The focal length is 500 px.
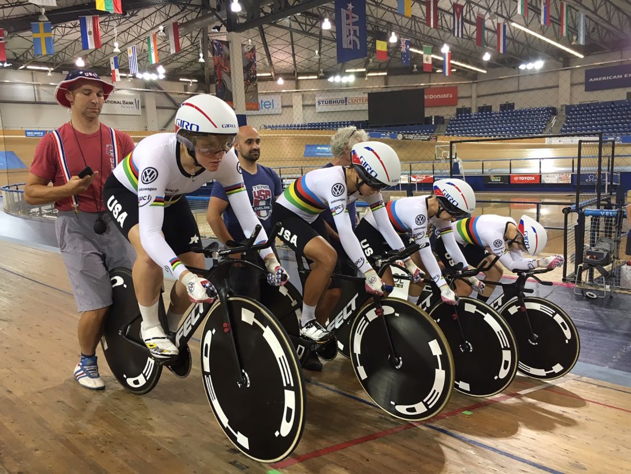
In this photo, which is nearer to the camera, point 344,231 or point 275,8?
point 344,231

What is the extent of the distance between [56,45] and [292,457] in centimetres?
2797

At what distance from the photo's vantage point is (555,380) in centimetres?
312

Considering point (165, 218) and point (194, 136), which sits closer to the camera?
point (194, 136)

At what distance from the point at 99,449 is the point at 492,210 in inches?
411

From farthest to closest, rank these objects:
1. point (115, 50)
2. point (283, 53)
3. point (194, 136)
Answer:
1. point (283, 53)
2. point (115, 50)
3. point (194, 136)

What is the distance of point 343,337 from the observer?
327 centimetres

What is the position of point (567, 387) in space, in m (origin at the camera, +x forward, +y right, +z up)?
(3.02, 1.51, -0.90)

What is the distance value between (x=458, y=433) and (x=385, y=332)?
22.1 inches

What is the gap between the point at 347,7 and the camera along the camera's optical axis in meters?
9.31

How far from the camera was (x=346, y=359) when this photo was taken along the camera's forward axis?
3367 mm

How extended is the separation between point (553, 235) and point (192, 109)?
9315 millimetres

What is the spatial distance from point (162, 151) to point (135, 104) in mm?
29705

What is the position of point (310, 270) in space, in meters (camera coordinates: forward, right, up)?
(2.88, -0.03, -0.19)

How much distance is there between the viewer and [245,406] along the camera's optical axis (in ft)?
6.39

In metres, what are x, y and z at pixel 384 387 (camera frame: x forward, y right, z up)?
(2.51, 0.34, -0.75)

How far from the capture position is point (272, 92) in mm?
31938

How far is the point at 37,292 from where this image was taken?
5016mm

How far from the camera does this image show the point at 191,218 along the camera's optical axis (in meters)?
2.35

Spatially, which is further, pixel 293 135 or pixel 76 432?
pixel 293 135

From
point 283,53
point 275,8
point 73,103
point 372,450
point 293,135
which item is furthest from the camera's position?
point 283,53

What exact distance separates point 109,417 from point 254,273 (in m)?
1.00

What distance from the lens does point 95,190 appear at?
8.64 ft
